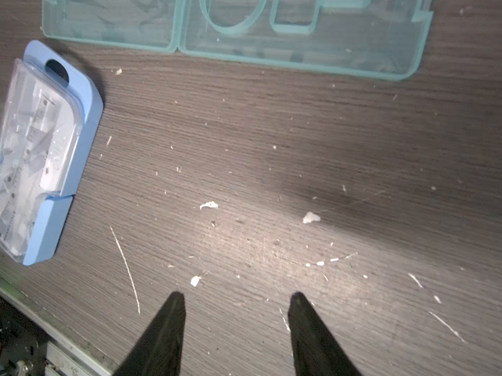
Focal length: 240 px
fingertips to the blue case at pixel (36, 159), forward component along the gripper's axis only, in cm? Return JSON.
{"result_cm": 13.5}
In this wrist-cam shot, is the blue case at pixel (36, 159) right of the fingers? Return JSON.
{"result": false}
